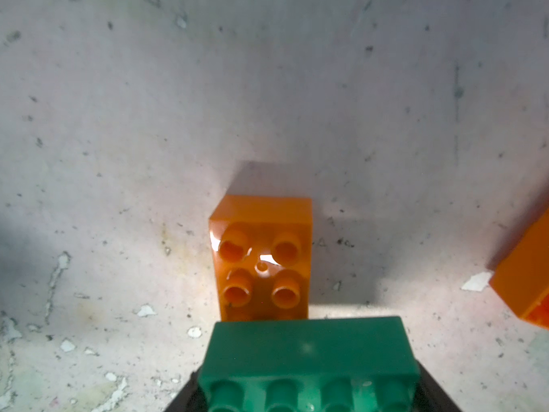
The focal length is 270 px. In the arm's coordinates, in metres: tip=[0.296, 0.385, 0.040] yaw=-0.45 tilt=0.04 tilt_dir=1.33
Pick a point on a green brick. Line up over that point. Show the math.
Green brick: pixel (310, 351)
Spot straight below the gripper: (304, 371)
Gap right in the image ≈ 0.002 m
Gap up in the image ≈ 0.019 m
Image right, in the arm's axes = (cos(yaw), sin(yaw)) = (cos(-0.45), sin(-0.45)) = (0.900, -0.435)
Image up, in the arm's axes = (-sin(yaw), cos(yaw)) = (0.435, 0.900)
Move = gap right * image right + gap up * image up = 0.002 * (0.900, -0.435) + 0.019 * (0.435, 0.900) = (0.010, 0.016) m
Goal = tip + move = (0.296, 0.385) + (0.010, 0.016) = (0.306, 0.401) m
Distance to move = sqrt(0.010^2 + 0.016^2) = 0.019 m
Lined up before the move (within 0.02 m)? 0.019 < 0.02, so yes
